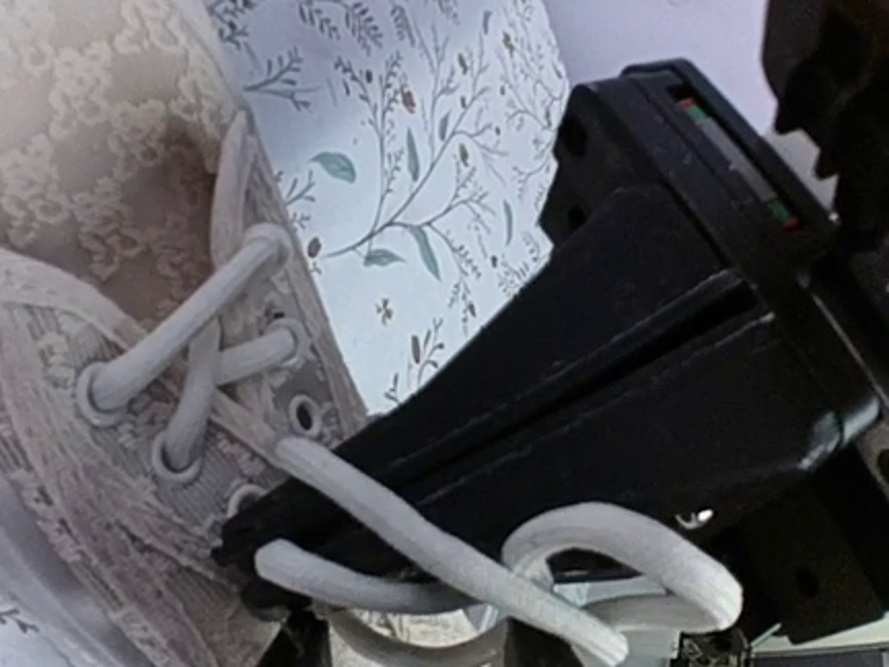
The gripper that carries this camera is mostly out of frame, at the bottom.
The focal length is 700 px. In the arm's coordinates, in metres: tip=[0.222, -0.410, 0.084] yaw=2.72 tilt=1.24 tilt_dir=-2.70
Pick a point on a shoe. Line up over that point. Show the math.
Shoe: pixel (27, 235)
Spot straight below the gripper: (420, 637)
Gap right in the image ≈ -0.044 m
Gap up in the image ≈ 0.057 m
Image right, in the arm's axes = (cos(yaw), sin(yaw)) = (cos(2.72), sin(2.72)) = (-0.912, 0.409)
Image up, in the arm's axes = (-sin(yaw), cos(yaw)) = (-0.409, -0.912)
Move = gap right × image right + gap up × image up = -0.044 × (-0.912, 0.409) + 0.057 × (-0.409, -0.912) = (0.017, -0.070) m
Goal = tip + move = (0.222, -0.410) + (0.017, -0.070) = (0.239, -0.480) m
Distance to move = √(0.017² + (-0.070)²) = 0.072 m
Already lined up (within 0.02 m)? 0.072 ≥ 0.02, so no
